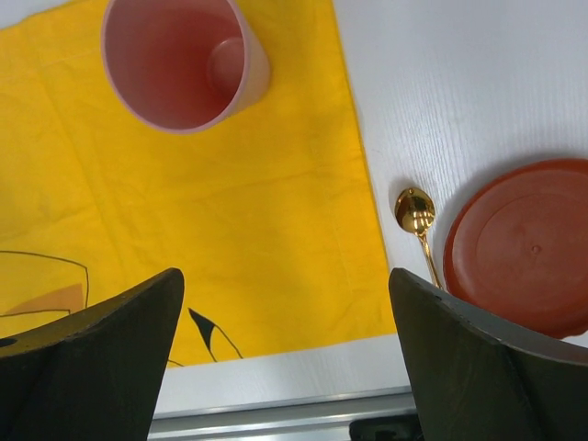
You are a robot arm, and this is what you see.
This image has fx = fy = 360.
> If you index the photo as a matrix with rows counted from the top, does the pink cup at (186, 64) sit in a later row than the gold spoon at (415, 209)?
no
> Which of the pink cup at (186, 64) or the gold spoon at (415, 209) would a wiper moving downward from the image's top border reach sooner?
the pink cup
